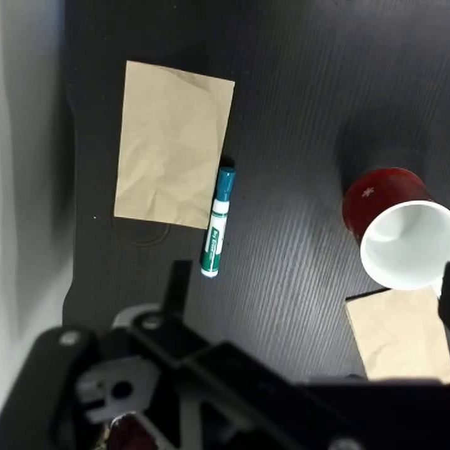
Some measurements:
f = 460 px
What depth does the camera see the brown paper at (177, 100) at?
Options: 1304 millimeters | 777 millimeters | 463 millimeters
463 millimeters
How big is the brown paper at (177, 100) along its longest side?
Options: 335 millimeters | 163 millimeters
163 millimeters
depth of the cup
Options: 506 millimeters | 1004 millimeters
506 millimeters
